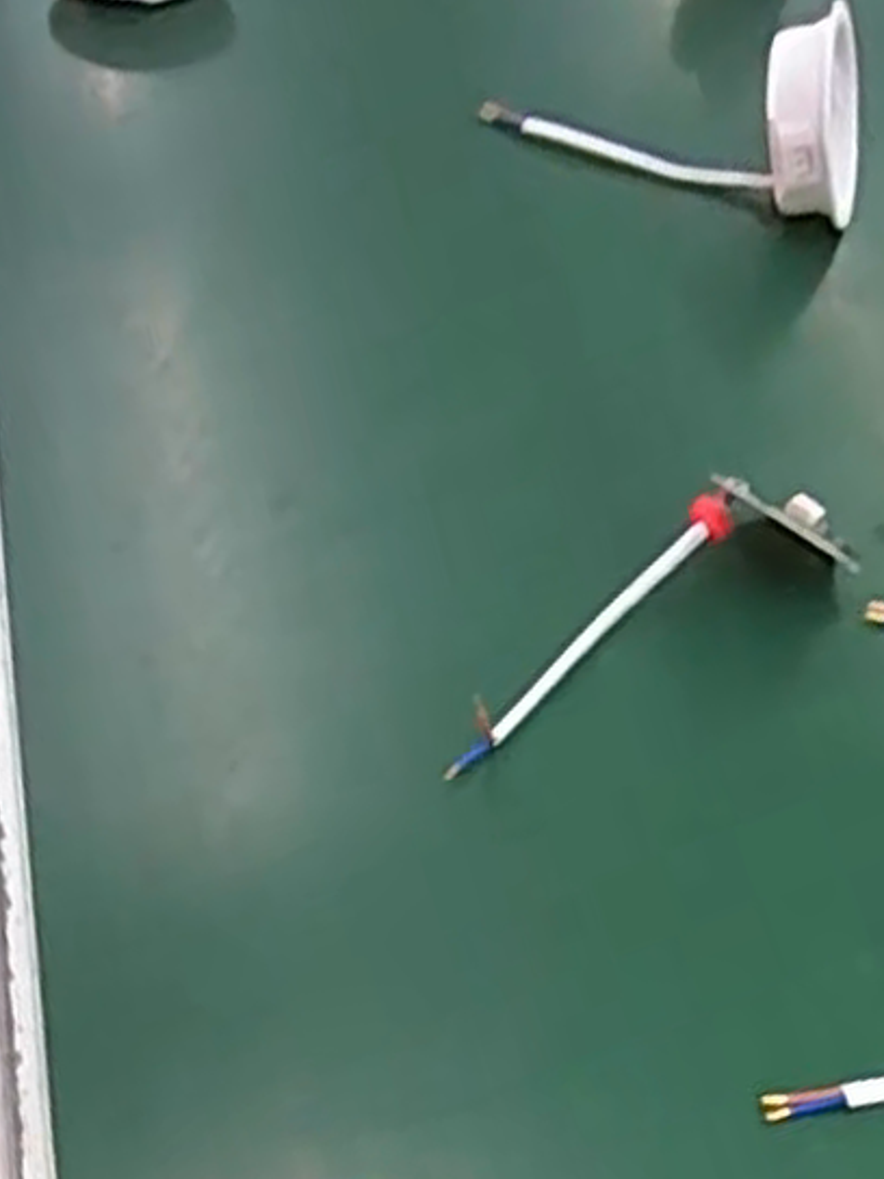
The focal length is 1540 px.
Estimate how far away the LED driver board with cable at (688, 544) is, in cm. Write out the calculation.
Edges: (445, 774), (854, 556)
True size ~ 13.3 cm
Apparent size = sqrt((854 - 445)**2 + (774 - 556)**2) = 463 px
Distance = focal length * true size / apparent size = 1540 * 13.3 / 463 = 44.2 cm
